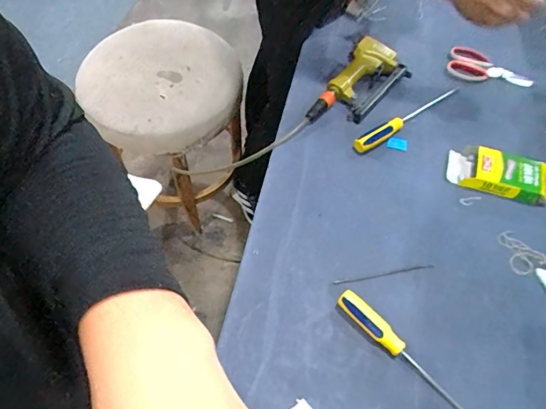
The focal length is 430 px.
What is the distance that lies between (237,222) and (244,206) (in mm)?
87

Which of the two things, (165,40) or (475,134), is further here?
(165,40)

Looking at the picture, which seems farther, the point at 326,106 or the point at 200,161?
the point at 200,161

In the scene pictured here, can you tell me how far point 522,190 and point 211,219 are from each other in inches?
43.00

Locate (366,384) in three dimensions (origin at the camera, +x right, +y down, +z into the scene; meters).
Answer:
(0.131, 0.254, 0.607)

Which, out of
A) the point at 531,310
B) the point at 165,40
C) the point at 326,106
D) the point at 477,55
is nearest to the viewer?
the point at 531,310

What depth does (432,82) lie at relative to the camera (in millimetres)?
895

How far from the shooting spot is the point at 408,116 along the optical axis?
0.846 meters

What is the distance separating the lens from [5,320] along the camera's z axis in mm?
289

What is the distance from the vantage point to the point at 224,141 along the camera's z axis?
1.680m

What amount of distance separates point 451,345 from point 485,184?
11.23 inches

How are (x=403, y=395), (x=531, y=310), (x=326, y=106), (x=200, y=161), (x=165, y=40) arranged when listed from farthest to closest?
(x=200, y=161), (x=165, y=40), (x=326, y=106), (x=531, y=310), (x=403, y=395)

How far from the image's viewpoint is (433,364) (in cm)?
62.3

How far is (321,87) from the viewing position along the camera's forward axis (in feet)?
3.031

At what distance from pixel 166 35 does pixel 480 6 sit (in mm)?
912

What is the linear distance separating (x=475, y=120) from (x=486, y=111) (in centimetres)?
3.0

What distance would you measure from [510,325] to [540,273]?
0.317ft

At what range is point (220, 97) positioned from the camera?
1.200m

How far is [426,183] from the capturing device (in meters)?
0.779

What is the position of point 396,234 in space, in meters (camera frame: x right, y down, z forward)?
(0.211, 0.051, 0.733)

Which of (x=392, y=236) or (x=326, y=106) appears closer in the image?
(x=392, y=236)

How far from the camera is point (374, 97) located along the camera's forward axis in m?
0.881

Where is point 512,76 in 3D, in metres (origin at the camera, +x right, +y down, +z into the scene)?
(0.504, -0.269, 0.905)
